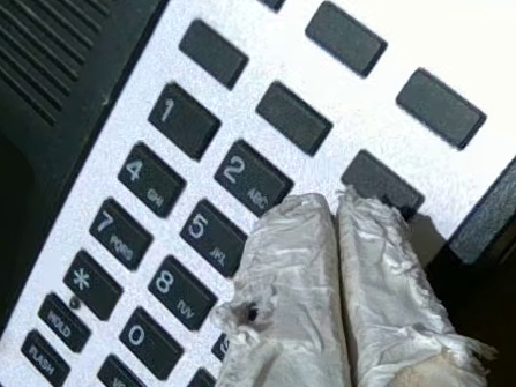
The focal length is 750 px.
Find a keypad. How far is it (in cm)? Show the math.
Pixel: (179, 291)
Opposite edges: (157, 270), (205, 316)
Apparent size = sqrt((205 - 157)^2 + (316 - 270)^2) = 66 px
Real size ≈ 1.5 cm
Distance from the camera = focal length * real size / apparent size = 750 * 1.5 / 66 = 17.0 cm
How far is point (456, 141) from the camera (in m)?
0.128
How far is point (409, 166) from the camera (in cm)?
13.4
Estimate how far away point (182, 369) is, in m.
0.163
